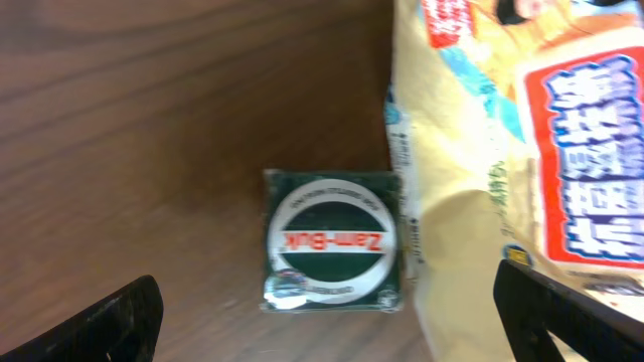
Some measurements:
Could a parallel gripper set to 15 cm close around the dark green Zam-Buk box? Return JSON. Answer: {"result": true}
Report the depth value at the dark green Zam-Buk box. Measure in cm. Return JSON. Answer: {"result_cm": 14.7}
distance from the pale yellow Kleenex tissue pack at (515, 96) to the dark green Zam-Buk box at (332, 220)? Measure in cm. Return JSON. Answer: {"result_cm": 9.6}
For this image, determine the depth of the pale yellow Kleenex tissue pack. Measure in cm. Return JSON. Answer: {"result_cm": 14.0}
